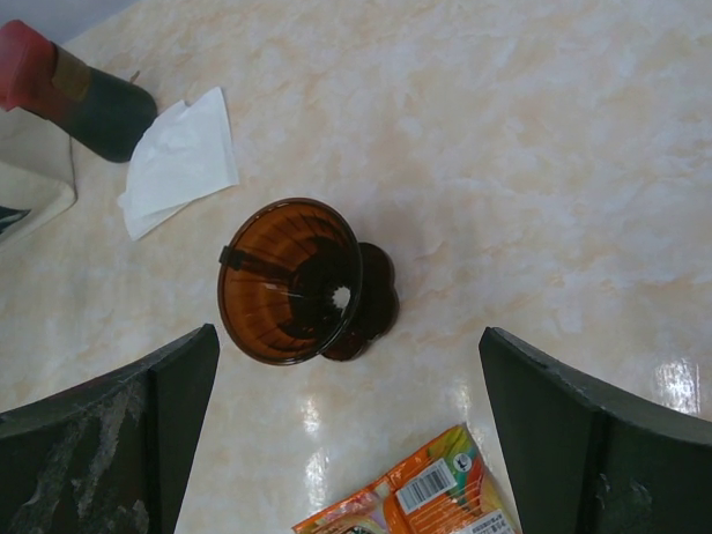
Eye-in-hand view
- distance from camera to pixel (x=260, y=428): 36.2 cm.
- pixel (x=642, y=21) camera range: 30.1 cm.
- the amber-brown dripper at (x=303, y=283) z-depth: 35.2 cm.
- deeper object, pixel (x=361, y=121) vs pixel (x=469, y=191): Pixel (x=361, y=121).
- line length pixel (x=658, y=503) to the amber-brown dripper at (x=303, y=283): 30.2 cm.
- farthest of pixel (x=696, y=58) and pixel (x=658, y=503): Pixel (x=696, y=58).
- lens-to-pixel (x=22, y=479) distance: 6.1 cm.
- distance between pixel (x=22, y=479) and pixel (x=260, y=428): 31.9 cm.
